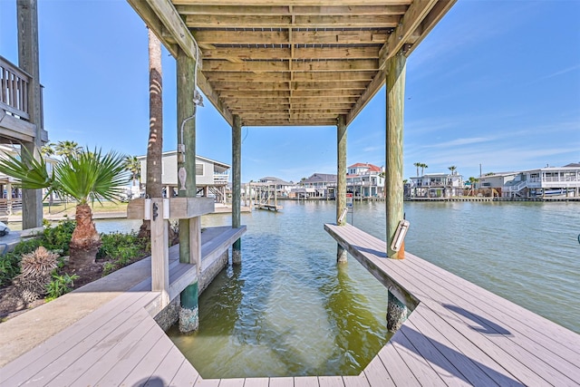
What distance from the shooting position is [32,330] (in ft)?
6.23

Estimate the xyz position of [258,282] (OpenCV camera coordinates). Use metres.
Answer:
(-0.73, 2.08, 5.52)

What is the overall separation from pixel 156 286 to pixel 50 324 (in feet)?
2.65

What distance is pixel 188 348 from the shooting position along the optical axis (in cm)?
315

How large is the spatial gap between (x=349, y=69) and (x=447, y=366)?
420 cm

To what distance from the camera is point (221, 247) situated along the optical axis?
4695mm

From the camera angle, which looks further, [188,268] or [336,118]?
[336,118]

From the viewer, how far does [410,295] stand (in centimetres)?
258

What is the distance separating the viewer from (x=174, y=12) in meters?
2.80

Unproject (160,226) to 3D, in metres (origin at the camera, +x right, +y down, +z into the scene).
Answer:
(-1.30, 0.33, 2.37)

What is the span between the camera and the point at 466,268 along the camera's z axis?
669 centimetres

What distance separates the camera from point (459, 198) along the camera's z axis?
142ft

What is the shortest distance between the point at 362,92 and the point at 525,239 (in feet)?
36.2

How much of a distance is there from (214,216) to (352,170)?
42.9 meters

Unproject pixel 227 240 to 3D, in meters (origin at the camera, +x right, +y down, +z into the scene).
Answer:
(-1.38, 1.05, 5.25)

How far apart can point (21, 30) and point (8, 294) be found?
5016 millimetres

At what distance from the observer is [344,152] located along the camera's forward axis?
281 inches

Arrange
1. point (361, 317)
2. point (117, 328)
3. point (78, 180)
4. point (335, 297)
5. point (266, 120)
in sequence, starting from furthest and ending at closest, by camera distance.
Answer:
point (266, 120), point (335, 297), point (361, 317), point (78, 180), point (117, 328)

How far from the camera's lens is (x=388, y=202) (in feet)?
12.3

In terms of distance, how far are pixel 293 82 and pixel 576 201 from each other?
171 ft

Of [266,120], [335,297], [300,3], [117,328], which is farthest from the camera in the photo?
[266,120]

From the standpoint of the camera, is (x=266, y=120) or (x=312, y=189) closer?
(x=266, y=120)

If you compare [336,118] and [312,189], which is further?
[312,189]
